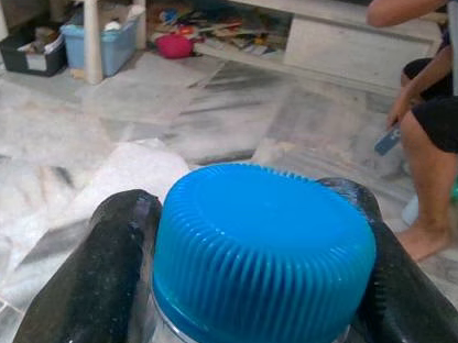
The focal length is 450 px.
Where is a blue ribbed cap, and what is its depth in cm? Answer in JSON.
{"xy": [266, 255], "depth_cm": 5.6}
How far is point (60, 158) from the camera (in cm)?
132.8
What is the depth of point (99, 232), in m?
0.075
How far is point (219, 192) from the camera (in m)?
0.067
